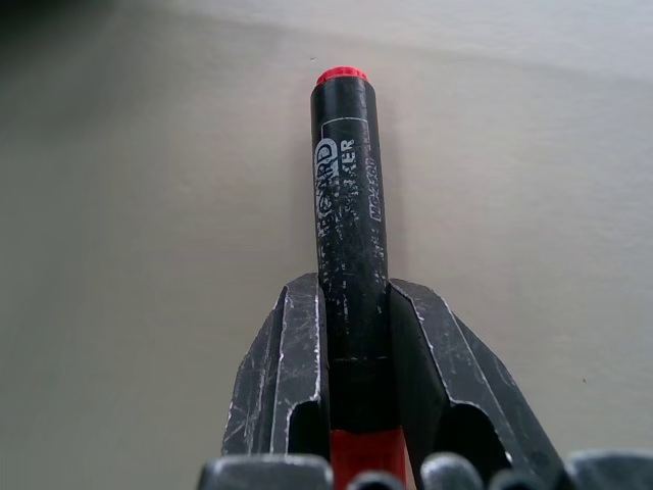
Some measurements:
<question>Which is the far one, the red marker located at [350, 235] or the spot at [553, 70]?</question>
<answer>spot at [553, 70]</answer>
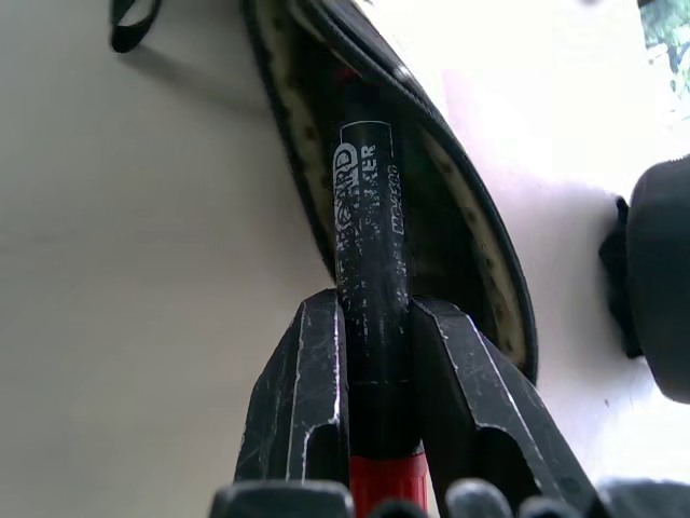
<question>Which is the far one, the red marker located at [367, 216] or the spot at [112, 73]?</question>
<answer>spot at [112, 73]</answer>
